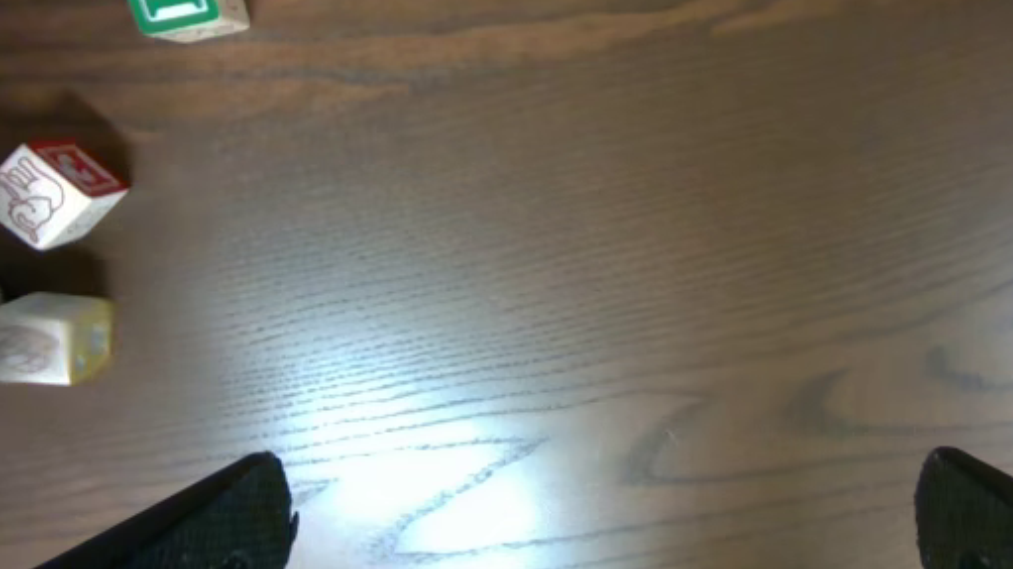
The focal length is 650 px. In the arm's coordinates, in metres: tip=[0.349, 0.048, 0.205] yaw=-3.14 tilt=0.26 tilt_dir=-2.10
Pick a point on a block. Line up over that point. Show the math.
Block: pixel (50, 195)
Going straight down, the gripper lands at: (533, 246)
Error right in the picture: about -0.188 m
Error up in the picture: about 0.029 m
Picture right, in the arm's axes = (cos(yaw), sin(yaw)) = (cos(-3.14), sin(-3.14)) = (-1.000, -0.002)
Picture up, in the arm's axes = (-sin(yaw), cos(yaw)) = (0.002, -1.000)
Move = error right * picture right + error up * picture up = -0.188 * (-1.000, -0.002) + 0.029 * (0.002, -1.000) = (0.188, -0.029) m
Goal = tip + move = (0.349, 0.048) + (0.188, -0.029) = (0.537, 0.019) m
Length of the move = sqrt(0.188^2 + (-0.029)^2) = 0.190 m
Already lined up (within 0.02 m)? 0.190 >= 0.02, so no
